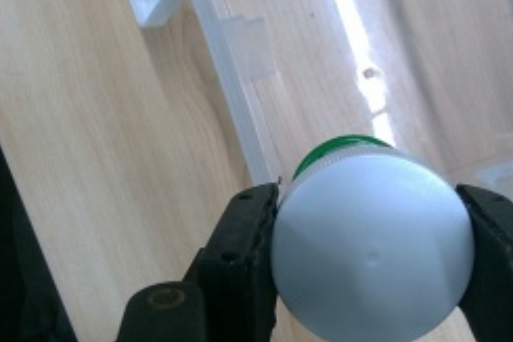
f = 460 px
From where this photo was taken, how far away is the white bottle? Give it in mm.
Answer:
87 mm.
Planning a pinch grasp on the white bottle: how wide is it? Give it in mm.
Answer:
39 mm.
